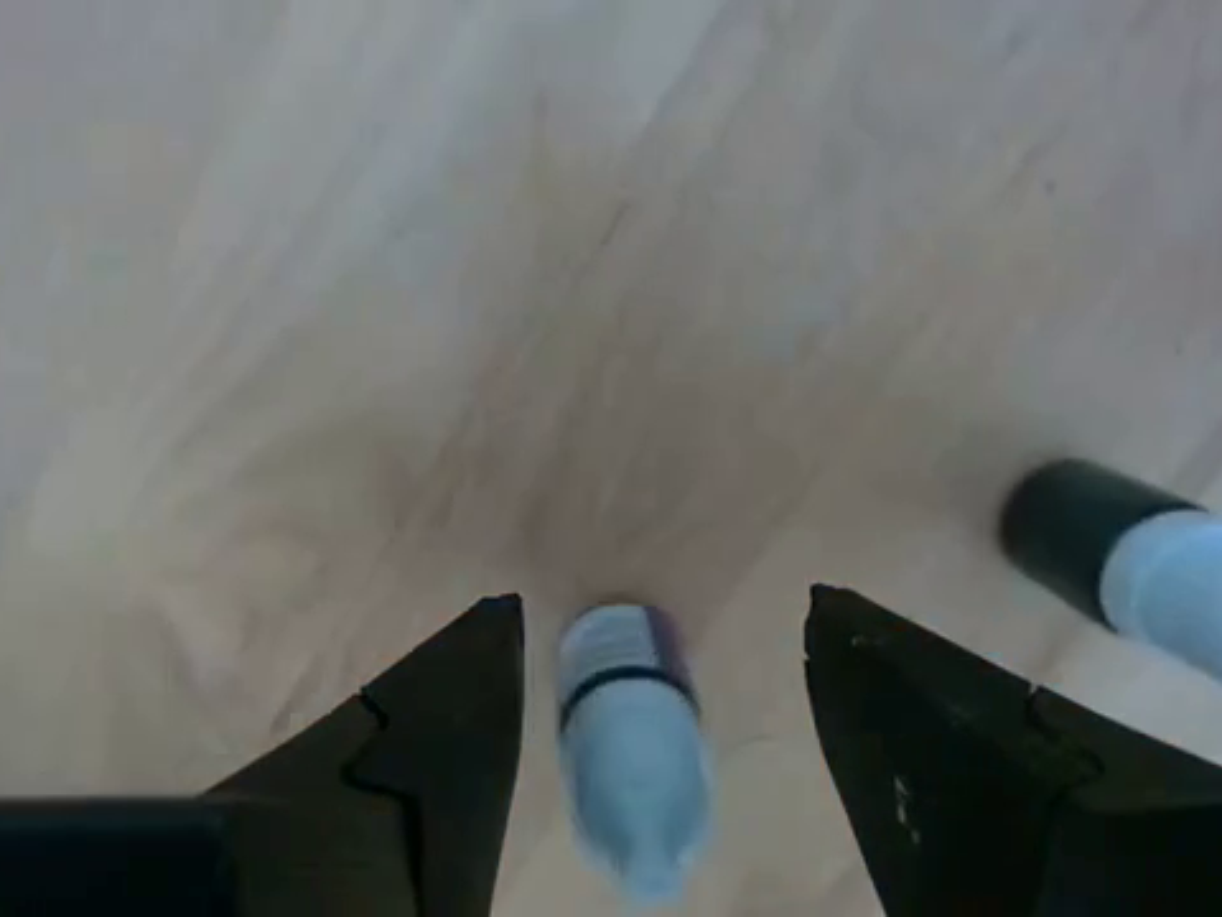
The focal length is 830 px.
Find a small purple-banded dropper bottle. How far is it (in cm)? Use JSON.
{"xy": [627, 739], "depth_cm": 9.0}
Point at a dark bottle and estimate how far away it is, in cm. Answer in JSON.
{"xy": [1187, 561], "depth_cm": 9.1}
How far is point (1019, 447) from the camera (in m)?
0.123
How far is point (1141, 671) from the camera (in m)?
0.133
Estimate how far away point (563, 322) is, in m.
0.116
